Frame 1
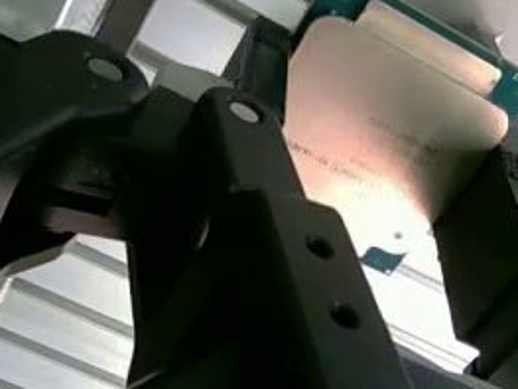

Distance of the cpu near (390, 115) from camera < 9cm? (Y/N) N.
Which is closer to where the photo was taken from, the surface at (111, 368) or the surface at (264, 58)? surface at (264, 58)
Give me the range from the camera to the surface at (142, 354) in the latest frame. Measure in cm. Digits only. 10.3
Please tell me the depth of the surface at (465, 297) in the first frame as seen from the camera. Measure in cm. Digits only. 13.5
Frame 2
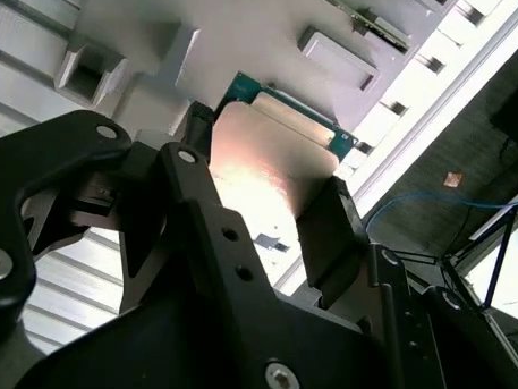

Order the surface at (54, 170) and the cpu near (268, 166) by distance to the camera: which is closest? surface at (54, 170)
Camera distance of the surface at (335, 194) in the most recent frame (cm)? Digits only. 14.7
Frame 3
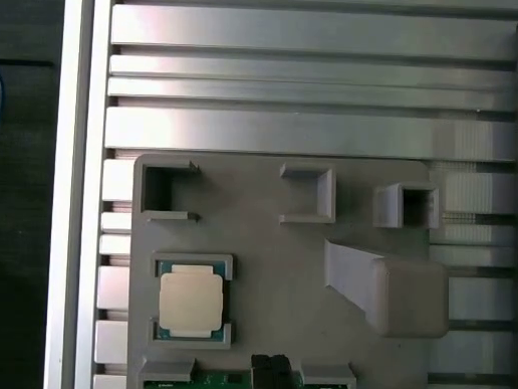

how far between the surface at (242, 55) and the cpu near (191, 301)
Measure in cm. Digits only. 18.5
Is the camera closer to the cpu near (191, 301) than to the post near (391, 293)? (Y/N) N.
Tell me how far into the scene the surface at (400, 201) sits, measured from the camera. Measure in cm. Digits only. 25.3
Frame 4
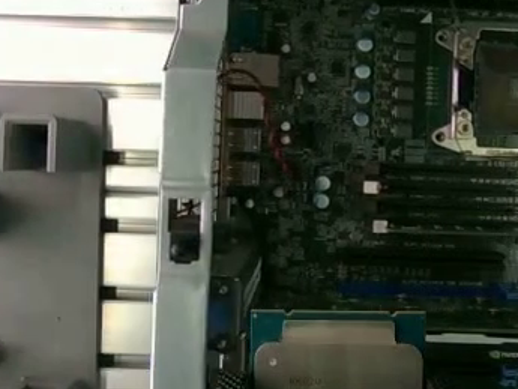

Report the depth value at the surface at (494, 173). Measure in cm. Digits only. 32.0
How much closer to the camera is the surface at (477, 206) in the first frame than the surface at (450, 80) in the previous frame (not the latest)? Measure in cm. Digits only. 16.1
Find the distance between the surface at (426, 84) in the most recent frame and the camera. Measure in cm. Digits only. 32.0
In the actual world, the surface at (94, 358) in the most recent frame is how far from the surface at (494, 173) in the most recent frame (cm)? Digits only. 25.3
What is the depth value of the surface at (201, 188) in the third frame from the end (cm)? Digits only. 10.1
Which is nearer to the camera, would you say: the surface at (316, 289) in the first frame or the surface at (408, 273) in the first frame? surface at (316, 289) in the first frame
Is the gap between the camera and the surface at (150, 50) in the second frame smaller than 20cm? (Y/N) N.
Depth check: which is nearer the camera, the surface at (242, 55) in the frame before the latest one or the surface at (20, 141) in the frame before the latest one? surface at (242, 55) in the frame before the latest one
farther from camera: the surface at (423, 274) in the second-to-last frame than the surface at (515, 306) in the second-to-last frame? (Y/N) N.
